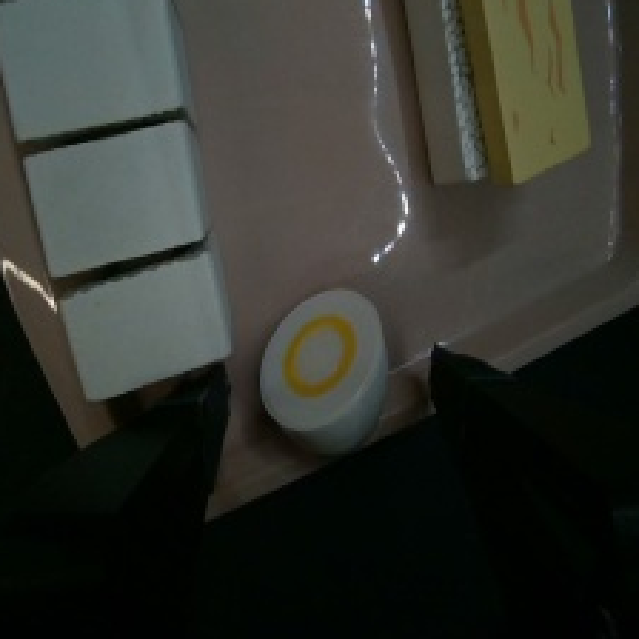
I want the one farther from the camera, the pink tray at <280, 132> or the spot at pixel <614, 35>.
the spot at pixel <614, 35>
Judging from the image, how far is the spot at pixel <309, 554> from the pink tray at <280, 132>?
10.3 centimeters
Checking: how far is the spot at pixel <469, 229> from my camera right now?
14.8 centimeters
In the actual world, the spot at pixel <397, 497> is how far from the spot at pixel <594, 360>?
8.2 centimeters
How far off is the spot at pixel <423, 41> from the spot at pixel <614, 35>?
7.6 centimeters
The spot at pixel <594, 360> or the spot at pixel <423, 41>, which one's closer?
the spot at pixel <423, 41>
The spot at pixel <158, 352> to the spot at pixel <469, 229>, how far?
10.1 centimeters
